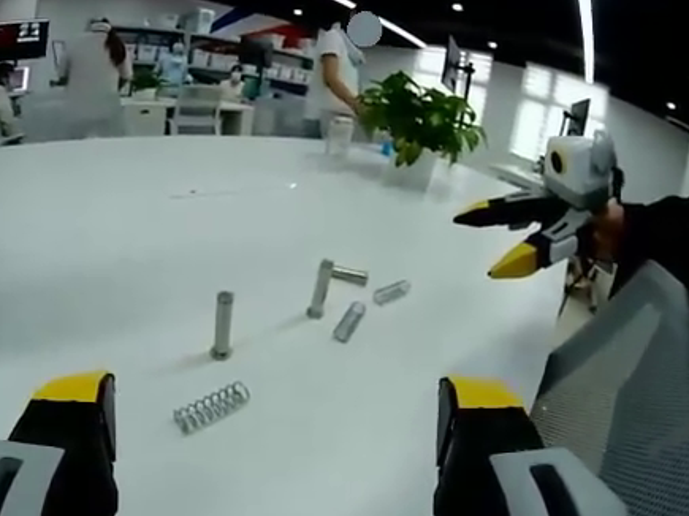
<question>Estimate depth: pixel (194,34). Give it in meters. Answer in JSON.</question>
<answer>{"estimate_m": 4.120}</answer>
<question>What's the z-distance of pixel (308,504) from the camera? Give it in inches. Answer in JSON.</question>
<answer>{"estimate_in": 6.1}</answer>
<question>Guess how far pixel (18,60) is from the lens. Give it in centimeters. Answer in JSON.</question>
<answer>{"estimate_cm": 147.1}</answer>
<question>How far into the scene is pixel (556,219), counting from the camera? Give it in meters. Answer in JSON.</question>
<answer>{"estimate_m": 0.317}</answer>
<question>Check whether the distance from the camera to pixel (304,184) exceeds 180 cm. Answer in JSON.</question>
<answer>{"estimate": false}</answer>
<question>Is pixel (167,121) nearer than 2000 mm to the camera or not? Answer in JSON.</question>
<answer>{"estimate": false}</answer>
